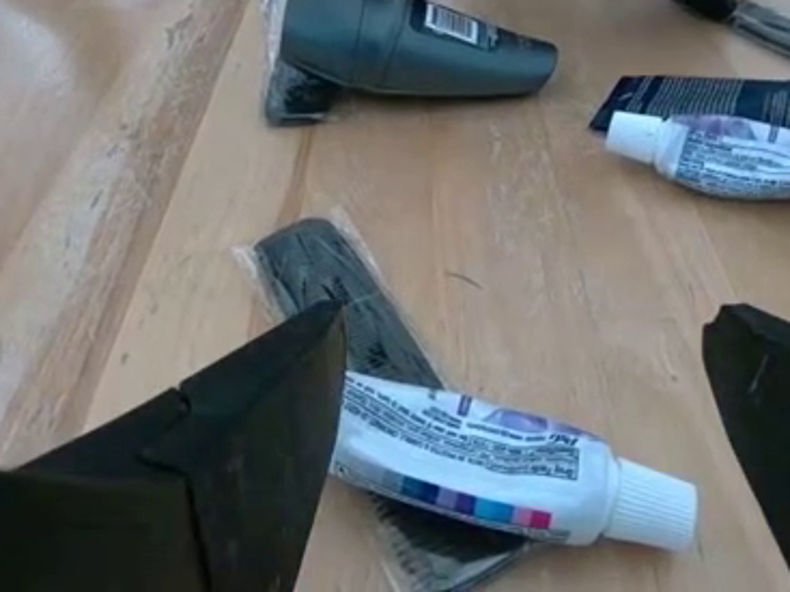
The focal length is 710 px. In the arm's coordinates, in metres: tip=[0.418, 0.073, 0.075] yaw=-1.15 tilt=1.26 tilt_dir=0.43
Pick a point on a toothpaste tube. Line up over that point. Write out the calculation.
Toothpaste tube: at (496, 457)
Going straight down, the gripper lands at: (519, 523)
Offset right in the picture ~ -0.005 m
Offset up in the picture ~ 0.014 m
Picture right, in the arm's axes = (cos(yaw), sin(yaw)) = (cos(-1.15), sin(-1.15)) = (0.408, -0.913)
Picture up, in the arm's axes = (-sin(yaw), cos(yaw)) = (0.913, 0.408)
Move = offset right * picture right + offset up * picture up = -0.005 * (0.408, -0.913) + 0.014 * (0.913, 0.408) = (0.011, 0.010) m
Goal = tip + move = (0.418, 0.073) + (0.011, 0.010) = (0.429, 0.083) m
Length of the move = sqrt(0.011**2 + 0.010**2) = 0.015 m
Lined up already (within 0.02 m)? 0.015 < 0.02, so yes
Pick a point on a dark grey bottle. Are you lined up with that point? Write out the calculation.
Dark grey bottle: at (399, 44)
Going straight down, the gripper lands at: (519, 523)
Offset right in the picture ~ -0.035 m
Offset up in the picture ~ 0.179 m
Picture right, in the arm's axes = (cos(yaw), sin(yaw)) = (cos(-1.15), sin(-1.15)) = (0.408, -0.913)
Picture up, in the arm's axes = (-sin(yaw), cos(yaw)) = (0.913, 0.408)
Move = offset right * picture right + offset up * picture up = -0.035 * (0.408, -0.913) + 0.179 * (0.913, 0.408) = (0.149, 0.105) m
Goal = tip + move = (0.418, 0.073) + (0.149, 0.105) = (0.567, 0.178) m
Length of the move = sqrt(0.149**2 + 0.105**2) = 0.182 m
Lined up (within 0.02 m)? 0.182 >= 0.02, so no
